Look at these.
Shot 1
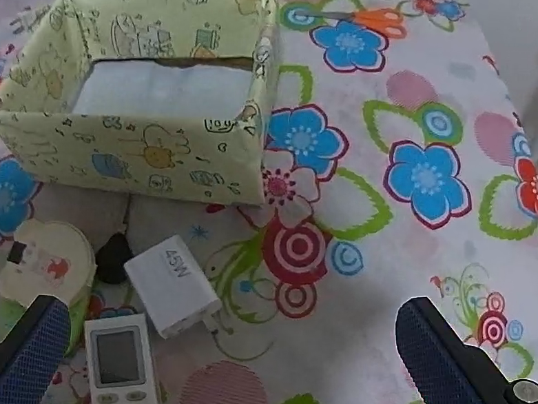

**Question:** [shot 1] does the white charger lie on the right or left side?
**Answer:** left

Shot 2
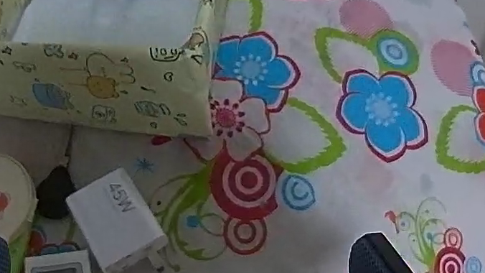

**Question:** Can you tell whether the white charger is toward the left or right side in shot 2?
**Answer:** left

